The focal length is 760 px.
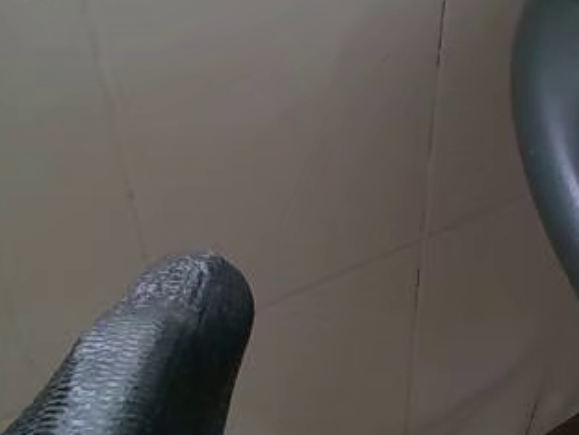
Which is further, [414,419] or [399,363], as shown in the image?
[414,419]

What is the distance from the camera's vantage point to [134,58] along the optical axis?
0.337 metres

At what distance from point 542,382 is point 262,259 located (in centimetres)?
49.0

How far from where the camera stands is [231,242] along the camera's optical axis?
438 millimetres

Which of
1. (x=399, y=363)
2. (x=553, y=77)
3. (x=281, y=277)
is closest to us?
(x=553, y=77)

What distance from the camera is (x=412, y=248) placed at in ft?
1.734

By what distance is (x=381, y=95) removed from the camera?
0.421m

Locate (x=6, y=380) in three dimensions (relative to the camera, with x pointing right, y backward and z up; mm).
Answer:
(-147, -422, -86)

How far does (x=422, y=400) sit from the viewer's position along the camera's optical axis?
2.274 ft

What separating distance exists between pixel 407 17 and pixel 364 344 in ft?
0.896

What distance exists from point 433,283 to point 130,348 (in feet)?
1.678

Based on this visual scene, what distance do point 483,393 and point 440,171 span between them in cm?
35.5

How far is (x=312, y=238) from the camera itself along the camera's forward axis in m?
0.470

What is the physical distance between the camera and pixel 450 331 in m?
0.632

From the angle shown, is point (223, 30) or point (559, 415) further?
point (559, 415)

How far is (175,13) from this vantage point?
0.332 m

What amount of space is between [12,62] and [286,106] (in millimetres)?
134

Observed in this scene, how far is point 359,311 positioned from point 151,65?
268mm

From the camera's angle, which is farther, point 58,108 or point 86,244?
point 86,244

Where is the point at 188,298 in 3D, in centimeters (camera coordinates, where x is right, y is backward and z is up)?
(-1.1, -8.8, -0.9)

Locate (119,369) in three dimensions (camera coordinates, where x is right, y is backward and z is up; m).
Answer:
(-0.015, -0.073, -0.014)

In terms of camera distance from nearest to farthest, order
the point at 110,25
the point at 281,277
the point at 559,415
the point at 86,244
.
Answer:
the point at 110,25 < the point at 86,244 < the point at 281,277 < the point at 559,415

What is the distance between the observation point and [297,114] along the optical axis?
0.400m
